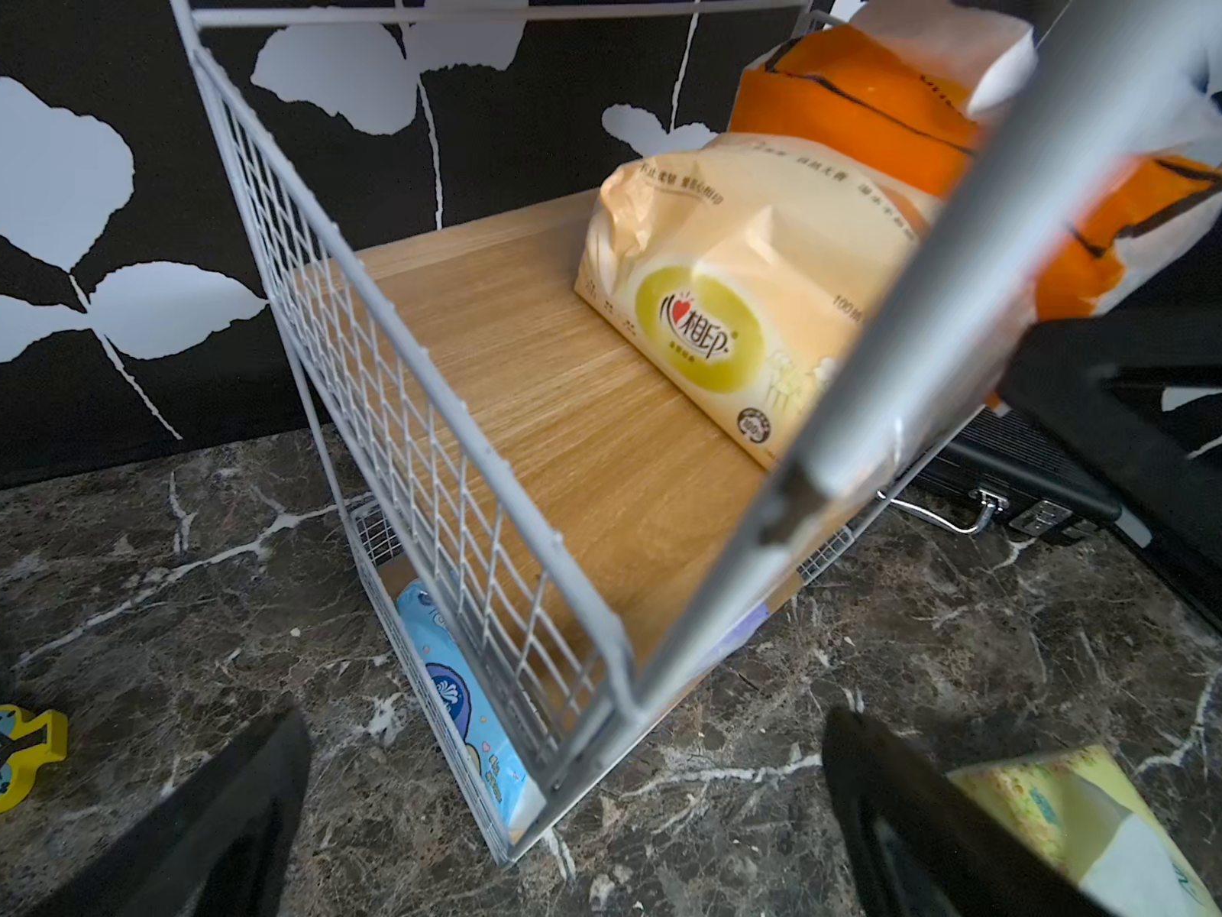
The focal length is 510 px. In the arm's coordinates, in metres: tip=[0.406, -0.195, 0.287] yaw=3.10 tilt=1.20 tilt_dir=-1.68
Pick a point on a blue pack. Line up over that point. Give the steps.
Blue pack: pixel (489, 750)
Spot straight below the gripper: (504, 864)
Offset right in the picture ≈ -0.014 m
Offset up in the picture ≈ 0.043 m
Picture right, in the arm's axes = (cos(yaw), sin(yaw)) = (cos(3.10), sin(3.10)) = (-0.999, 0.042)
Picture up, in the arm's axes = (-sin(yaw), cos(yaw)) = (-0.042, -0.999)
Move = offset right · picture right + offset up · picture up = -0.014 · (-0.999, 0.042) + 0.043 · (-0.042, -0.999) = (0.012, -0.044) m
Goal = tip + move = (0.406, -0.195) + (0.012, -0.044) = (0.418, -0.239) m
Length of the move = √(0.012² + (-0.044)²) = 0.046 m
Lined up before the move (within 0.02 m)? 0.046 ≥ 0.02, so no
